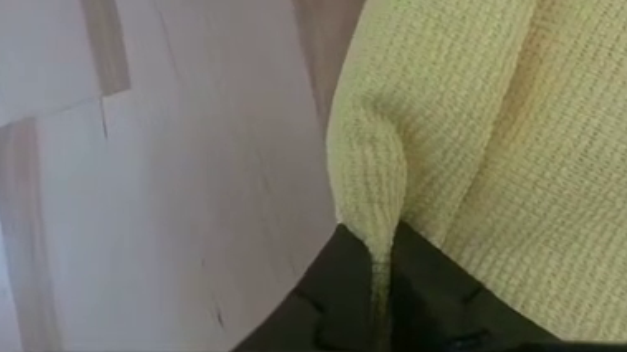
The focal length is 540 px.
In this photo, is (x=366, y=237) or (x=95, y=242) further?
(x=95, y=242)

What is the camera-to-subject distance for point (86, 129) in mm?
132

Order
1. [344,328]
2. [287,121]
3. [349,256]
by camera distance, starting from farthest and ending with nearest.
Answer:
1. [287,121]
2. [349,256]
3. [344,328]

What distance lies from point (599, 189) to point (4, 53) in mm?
144

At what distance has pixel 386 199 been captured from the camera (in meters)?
0.10

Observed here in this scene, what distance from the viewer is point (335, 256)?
0.09 m

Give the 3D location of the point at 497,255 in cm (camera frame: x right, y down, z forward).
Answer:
(3.6, 1.5, 10.5)

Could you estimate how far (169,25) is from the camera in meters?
0.13

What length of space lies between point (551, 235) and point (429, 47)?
0.142 feet

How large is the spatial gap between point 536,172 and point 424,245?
29 millimetres

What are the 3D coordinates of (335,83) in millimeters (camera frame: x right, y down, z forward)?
(5, -21, 122)

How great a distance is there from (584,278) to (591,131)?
0.092 ft

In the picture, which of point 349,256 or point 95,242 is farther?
point 95,242

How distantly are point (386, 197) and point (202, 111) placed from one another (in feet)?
0.17

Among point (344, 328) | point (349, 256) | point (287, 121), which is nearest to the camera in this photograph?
point (344, 328)

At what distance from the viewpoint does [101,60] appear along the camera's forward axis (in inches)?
5.18

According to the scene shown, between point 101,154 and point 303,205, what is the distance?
0.05 metres

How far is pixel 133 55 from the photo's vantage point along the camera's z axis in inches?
5.12

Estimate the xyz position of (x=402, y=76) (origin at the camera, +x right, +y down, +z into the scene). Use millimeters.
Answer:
(16, -18, 98)

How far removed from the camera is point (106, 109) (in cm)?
13.1

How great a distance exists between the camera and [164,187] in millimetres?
128

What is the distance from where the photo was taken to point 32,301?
0.13 m

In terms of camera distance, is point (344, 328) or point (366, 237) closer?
point (344, 328)
